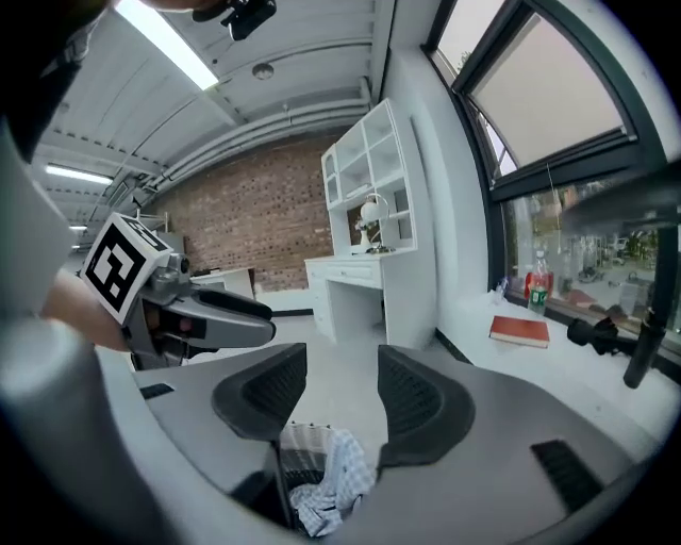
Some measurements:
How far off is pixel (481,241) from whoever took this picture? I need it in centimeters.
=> About 80.7 cm.
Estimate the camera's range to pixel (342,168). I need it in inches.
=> 56.1 in or so.
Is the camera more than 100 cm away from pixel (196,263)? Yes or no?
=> yes
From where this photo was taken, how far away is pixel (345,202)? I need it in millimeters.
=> Estimated at 1508 mm.
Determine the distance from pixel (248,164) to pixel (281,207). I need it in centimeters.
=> Around 92.8 cm, point to point.
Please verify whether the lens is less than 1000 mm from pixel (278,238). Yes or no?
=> no
